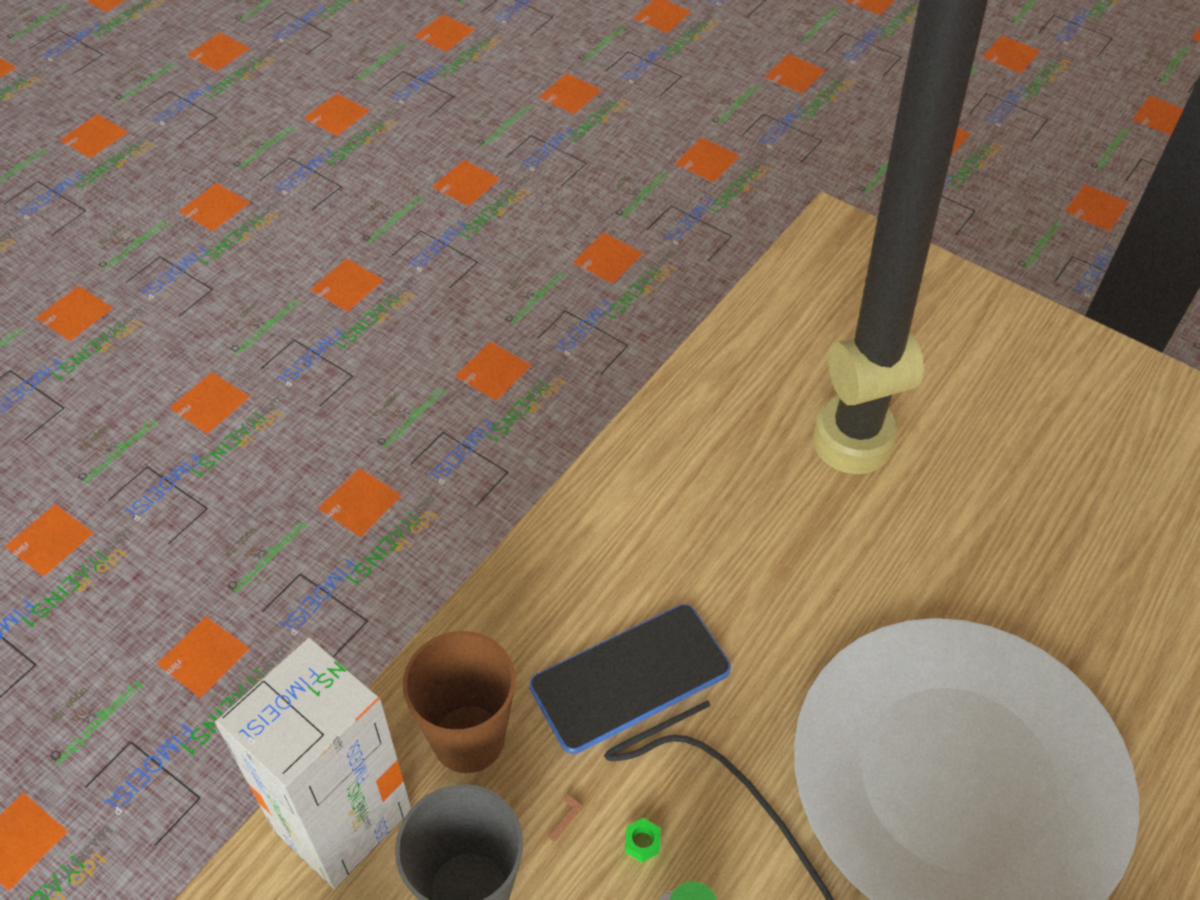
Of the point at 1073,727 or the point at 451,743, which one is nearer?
the point at 451,743

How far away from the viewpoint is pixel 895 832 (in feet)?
3.16

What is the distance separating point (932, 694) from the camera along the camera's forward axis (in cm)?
103.1

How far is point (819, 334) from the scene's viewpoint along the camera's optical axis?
126.3 centimetres

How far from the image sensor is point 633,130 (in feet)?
8.19

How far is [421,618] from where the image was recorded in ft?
6.08

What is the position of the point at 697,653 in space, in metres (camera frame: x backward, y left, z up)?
(-1.044, -0.080, -0.167)

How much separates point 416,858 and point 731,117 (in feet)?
6.31

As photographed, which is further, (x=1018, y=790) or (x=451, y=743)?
(x=1018, y=790)

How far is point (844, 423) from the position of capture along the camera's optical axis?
1.14 metres

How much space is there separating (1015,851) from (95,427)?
160.0cm

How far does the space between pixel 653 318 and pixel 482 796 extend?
4.639ft

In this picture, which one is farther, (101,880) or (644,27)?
(644,27)

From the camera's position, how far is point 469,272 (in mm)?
2263

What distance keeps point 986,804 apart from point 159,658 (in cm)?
124.0

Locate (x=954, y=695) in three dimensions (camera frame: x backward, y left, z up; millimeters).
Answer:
(-1031, -286, -198)

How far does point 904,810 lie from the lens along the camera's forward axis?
3.193 feet
